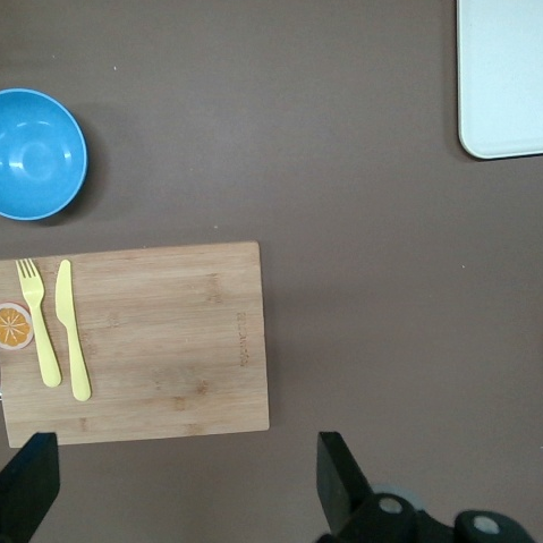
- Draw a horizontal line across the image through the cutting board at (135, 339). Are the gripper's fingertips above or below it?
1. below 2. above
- 1.
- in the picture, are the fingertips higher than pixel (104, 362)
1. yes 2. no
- 2.
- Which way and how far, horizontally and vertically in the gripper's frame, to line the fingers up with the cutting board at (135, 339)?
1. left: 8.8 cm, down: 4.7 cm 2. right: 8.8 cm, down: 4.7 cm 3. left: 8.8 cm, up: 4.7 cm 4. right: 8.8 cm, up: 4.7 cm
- 1.
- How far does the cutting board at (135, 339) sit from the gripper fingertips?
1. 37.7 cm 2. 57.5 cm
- 1.
